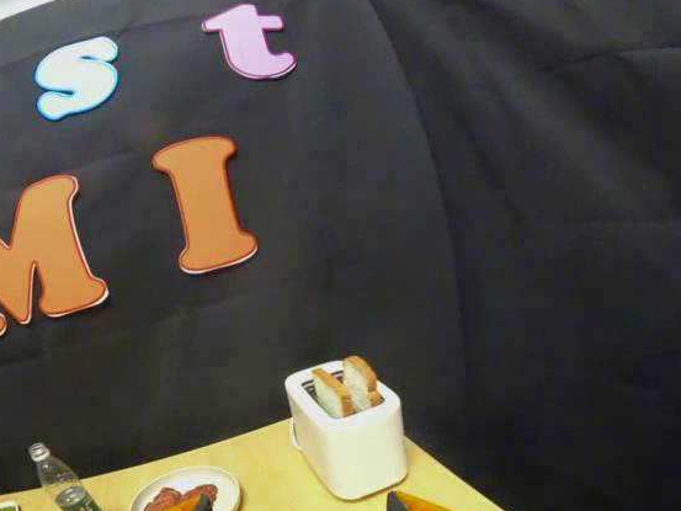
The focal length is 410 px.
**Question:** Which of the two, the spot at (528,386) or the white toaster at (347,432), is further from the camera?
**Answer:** It would be the spot at (528,386).

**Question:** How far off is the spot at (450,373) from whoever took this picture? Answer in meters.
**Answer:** It's about 1.042 m away.

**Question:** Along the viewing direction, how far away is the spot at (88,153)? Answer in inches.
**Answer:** The camera is 26.9 in from the spot at (88,153).

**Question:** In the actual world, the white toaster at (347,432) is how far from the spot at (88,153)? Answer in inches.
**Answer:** Estimated: 30.7 in.

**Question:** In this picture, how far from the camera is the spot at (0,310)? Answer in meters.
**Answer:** I'd estimate 0.597 m.

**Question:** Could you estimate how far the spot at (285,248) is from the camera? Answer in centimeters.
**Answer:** 87.4 cm, roughly.

